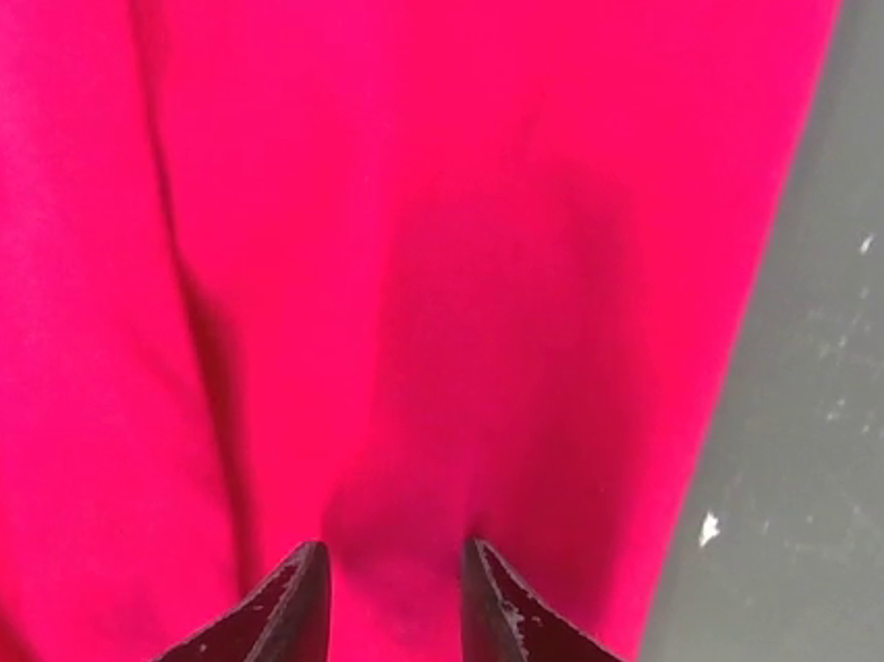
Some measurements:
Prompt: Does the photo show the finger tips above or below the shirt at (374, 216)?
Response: below

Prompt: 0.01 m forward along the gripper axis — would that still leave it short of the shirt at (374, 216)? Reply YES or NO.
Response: YES

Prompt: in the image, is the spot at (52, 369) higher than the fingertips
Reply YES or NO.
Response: YES

